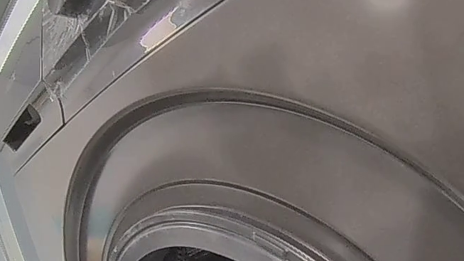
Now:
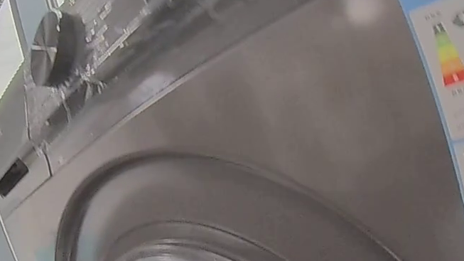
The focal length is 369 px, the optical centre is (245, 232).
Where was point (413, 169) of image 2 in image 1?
out of view
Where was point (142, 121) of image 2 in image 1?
[176, 52]
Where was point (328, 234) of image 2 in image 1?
[416, 208]
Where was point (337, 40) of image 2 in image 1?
out of view
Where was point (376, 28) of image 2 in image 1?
out of view
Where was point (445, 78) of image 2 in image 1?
out of view
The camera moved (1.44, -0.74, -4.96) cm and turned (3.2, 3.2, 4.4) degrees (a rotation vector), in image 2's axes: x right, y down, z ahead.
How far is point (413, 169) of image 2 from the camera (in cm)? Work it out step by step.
Same point in image 1: out of view, so can't triangulate
Estimated depth: about 14.8 cm
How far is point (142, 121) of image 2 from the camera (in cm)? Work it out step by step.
Same point in image 1: (176, 52)
Lens distortion: too large to triangulate
Estimated depth: about 22.8 cm
